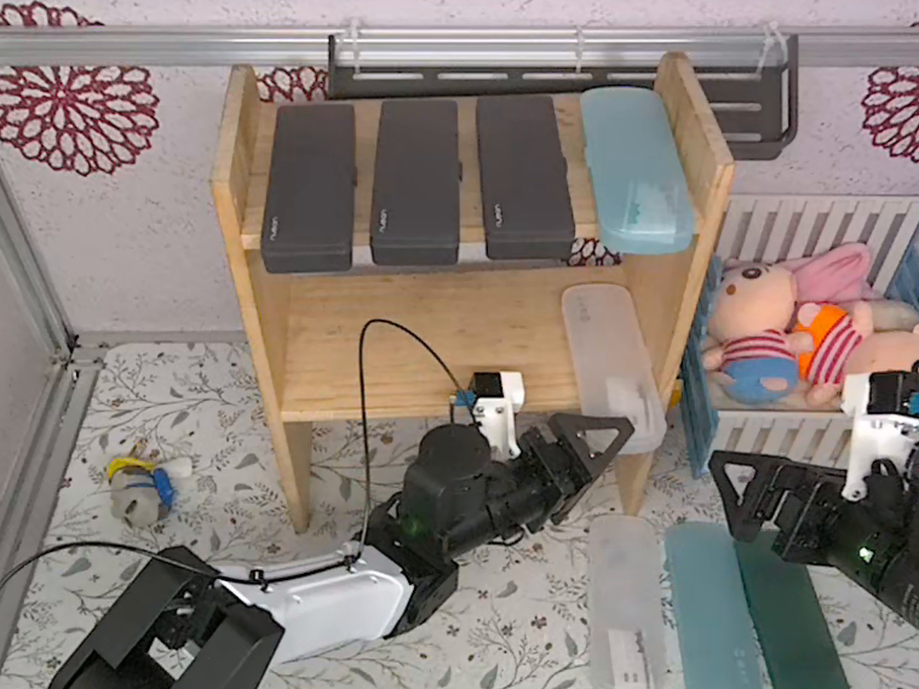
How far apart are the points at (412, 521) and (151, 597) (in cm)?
24.5
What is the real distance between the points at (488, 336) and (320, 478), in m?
0.291
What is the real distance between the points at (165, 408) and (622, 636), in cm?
64.1
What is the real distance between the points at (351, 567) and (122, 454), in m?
0.590
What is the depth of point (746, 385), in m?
1.058
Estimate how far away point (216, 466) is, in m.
1.104
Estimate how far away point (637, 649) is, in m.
0.929
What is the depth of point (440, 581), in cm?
71.4
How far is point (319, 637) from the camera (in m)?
0.604
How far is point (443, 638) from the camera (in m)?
0.960
